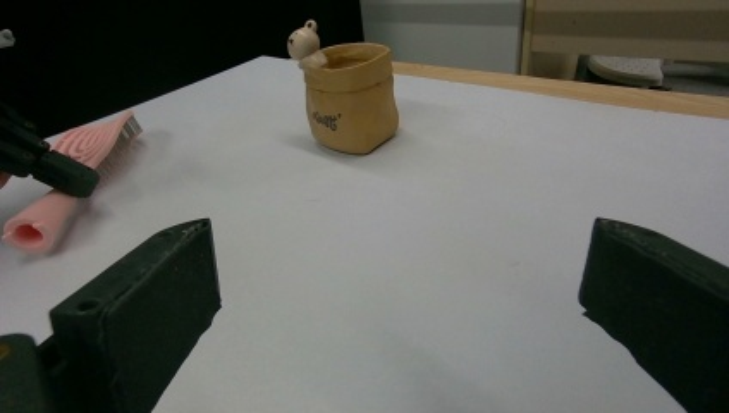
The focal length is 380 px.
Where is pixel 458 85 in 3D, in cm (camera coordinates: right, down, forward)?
(10.8, -13.8, 42.7)

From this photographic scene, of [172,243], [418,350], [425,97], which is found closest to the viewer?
[172,243]

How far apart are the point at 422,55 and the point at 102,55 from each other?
1.150 m

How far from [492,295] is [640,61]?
74.12 inches

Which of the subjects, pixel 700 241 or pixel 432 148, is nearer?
pixel 700 241

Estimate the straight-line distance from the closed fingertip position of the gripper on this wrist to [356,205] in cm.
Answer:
16.0

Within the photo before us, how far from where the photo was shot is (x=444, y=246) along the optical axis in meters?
0.223

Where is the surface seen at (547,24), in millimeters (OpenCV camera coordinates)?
(617, -608, 1246)

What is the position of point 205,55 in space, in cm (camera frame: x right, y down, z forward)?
(-50.9, -48.2, 119.5)

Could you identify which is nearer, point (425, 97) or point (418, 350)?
point (418, 350)

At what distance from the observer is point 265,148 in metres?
0.372

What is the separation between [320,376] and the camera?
0.559 ft

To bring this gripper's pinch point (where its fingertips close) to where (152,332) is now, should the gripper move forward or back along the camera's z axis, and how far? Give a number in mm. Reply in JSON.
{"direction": "back", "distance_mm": 46}

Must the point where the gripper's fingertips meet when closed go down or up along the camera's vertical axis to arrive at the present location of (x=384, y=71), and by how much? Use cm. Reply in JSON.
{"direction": "up", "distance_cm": 11.5}

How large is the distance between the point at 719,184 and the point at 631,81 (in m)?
1.670

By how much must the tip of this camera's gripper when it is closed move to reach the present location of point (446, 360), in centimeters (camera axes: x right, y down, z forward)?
(2.8, 6.2, 5.4)

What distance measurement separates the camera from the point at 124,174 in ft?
1.242

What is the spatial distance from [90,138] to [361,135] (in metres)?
0.322

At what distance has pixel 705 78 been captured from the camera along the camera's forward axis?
5.046ft

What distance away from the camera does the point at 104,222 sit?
1.016 feet

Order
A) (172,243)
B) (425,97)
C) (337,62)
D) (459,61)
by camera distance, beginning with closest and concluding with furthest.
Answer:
1. (172,243)
2. (337,62)
3. (425,97)
4. (459,61)

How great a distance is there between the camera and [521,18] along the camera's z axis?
4.167 feet

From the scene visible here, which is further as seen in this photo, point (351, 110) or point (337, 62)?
point (337, 62)

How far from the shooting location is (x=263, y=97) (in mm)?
504

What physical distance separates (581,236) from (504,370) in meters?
0.099

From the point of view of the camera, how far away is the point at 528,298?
0.608 feet

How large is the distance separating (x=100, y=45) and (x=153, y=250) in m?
1.200
